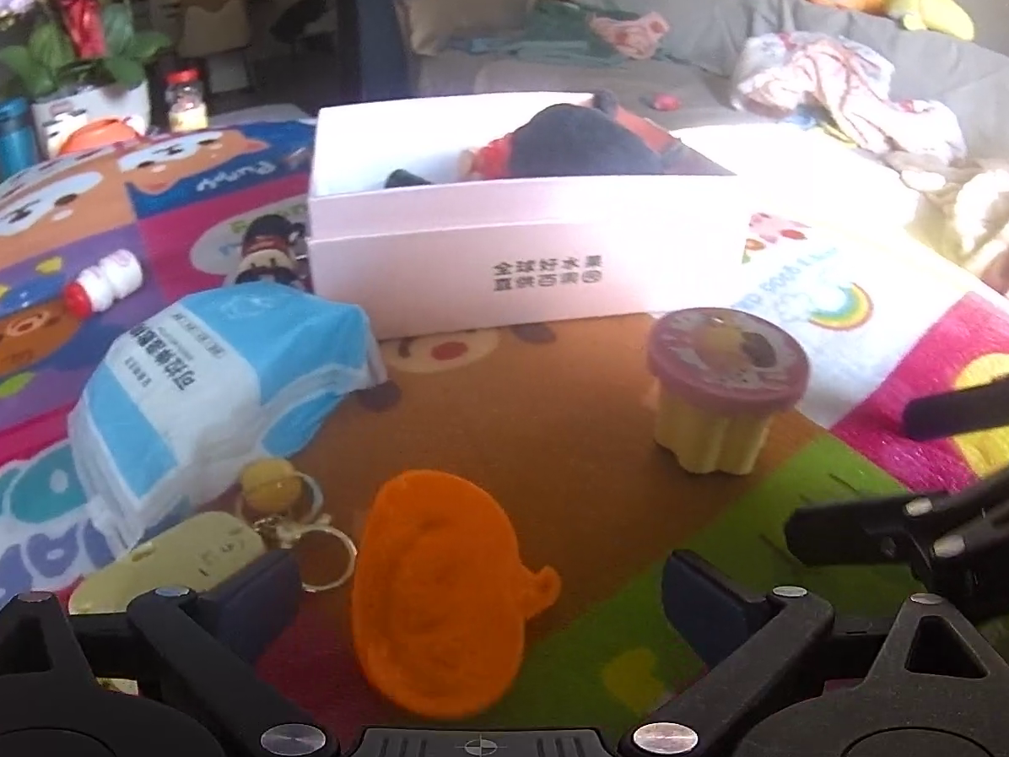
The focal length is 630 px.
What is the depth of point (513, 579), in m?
0.143
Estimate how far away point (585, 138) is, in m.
0.291
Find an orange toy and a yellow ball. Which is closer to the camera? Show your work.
Orange toy: at (439, 594), depth ≈ 13.7 cm
Yellow ball: at (274, 489), depth ≈ 18.4 cm
Depths: 13.7 < 18.4
Closer to the camera: orange toy
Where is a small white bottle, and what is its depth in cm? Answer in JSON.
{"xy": [105, 286], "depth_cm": 29.4}
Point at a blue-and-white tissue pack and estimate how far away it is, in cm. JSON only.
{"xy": [215, 396], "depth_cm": 17.6}
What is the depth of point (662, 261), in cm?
27.7
